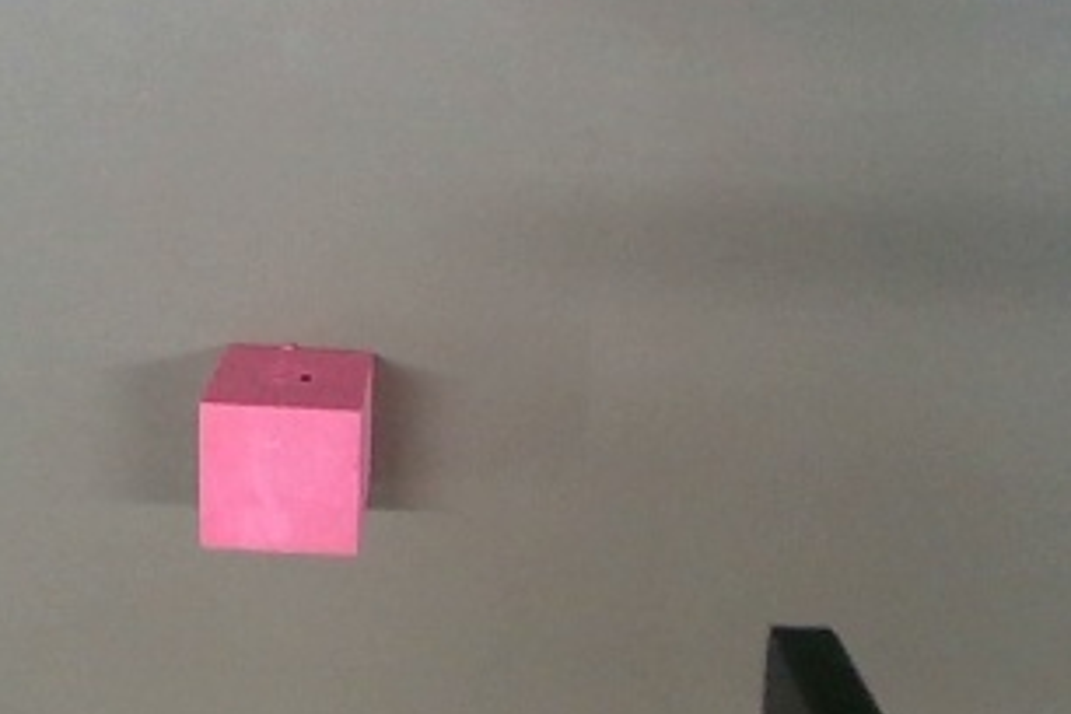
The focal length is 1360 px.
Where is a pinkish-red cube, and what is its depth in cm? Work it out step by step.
Position in the image: (281, 404)
Edge pixels: (279, 552), (289, 349)
Size in the image = √((289 − 279)² + (552 − 349)²) = 203 px
True size ≈ 7.8 cm
Depth = focal length × true size / size in the image = 1360 × 7.8 / 203 = 52.3 cm
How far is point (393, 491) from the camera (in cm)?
56.6
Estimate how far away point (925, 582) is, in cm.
57.2
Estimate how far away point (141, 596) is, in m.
0.579
